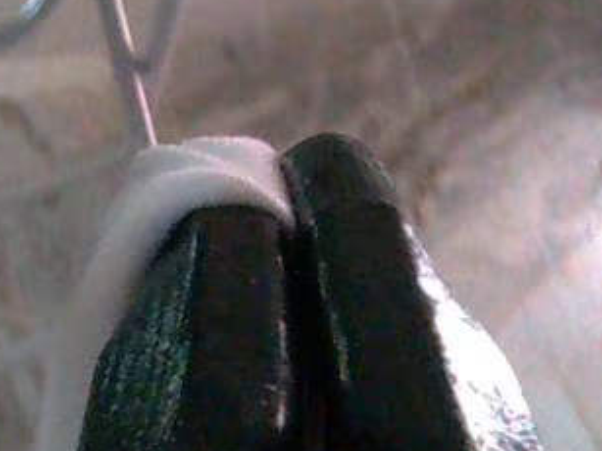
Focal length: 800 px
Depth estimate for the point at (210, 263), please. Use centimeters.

I'd estimate 6.9 cm.

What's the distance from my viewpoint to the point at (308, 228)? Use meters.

It's roughly 0.078 m from the lens.

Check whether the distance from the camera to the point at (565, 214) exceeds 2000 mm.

no

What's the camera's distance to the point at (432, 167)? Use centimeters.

Somewhere near 117.8 cm.

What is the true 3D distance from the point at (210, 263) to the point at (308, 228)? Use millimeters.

The distance is about 12 mm.

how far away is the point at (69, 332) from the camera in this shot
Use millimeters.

That's 78 mm.

